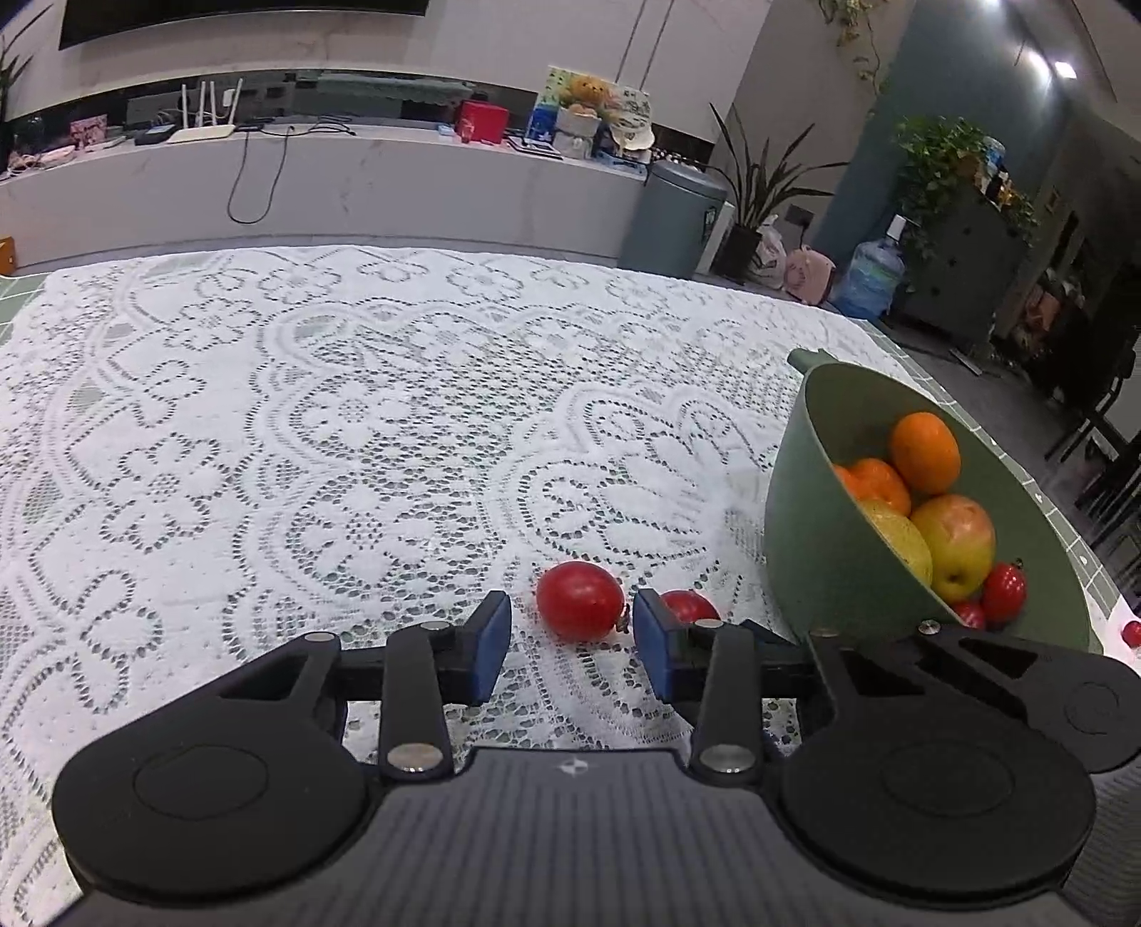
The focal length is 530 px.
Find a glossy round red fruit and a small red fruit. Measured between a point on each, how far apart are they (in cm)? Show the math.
Glossy round red fruit: pixel (580, 600), depth ≈ 18.0 cm
Small red fruit: pixel (1004, 590), depth ≈ 21.3 cm
Gap in the image plane ≈ 23.1 cm
Depth gap = 21.3 - 18.0 = 3.3 cm
Total distance = √(gap in the image plane² + depth gap²) = √(23.1² + 3.3²) = 23.3 cm
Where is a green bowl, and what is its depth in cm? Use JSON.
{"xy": [833, 574], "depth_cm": 17.2}
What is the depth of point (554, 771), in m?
0.059
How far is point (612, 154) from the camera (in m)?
1.612
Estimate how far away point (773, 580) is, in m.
0.217
